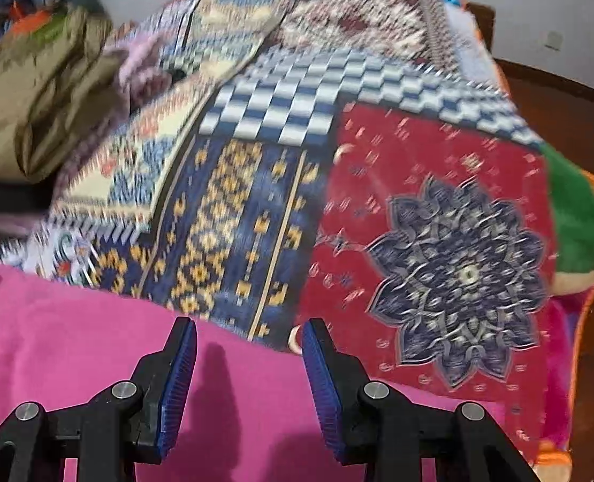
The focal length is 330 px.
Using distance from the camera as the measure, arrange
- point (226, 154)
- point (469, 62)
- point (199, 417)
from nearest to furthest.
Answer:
point (199, 417)
point (226, 154)
point (469, 62)

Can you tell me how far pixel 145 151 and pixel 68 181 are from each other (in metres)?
0.101

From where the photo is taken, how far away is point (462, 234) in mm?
176

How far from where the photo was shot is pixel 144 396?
0.070 meters

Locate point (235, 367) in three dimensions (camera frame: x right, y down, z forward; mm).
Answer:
(-26, 56, 136)

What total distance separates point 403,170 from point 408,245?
0.155ft

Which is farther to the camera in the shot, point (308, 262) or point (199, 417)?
point (308, 262)

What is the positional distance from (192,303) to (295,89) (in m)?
0.163

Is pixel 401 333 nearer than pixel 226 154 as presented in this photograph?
Yes

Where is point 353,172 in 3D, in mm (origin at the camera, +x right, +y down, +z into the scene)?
(34, -40, 192)

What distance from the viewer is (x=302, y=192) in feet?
0.614

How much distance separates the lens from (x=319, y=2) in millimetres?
346

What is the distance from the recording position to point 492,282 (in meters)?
0.165

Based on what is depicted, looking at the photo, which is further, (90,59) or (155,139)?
(90,59)

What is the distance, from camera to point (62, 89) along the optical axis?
0.705 ft

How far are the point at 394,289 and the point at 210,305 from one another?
0.096 meters

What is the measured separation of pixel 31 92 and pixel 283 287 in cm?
28.8

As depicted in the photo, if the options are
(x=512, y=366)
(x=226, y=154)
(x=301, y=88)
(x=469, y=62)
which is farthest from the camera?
(x=469, y=62)

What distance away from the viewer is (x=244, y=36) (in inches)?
15.37

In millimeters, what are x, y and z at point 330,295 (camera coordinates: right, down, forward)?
(18, 28, 167)

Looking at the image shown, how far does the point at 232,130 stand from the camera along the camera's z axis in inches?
8.11

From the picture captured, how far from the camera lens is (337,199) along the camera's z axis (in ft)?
0.608

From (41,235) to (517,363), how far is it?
1.162ft
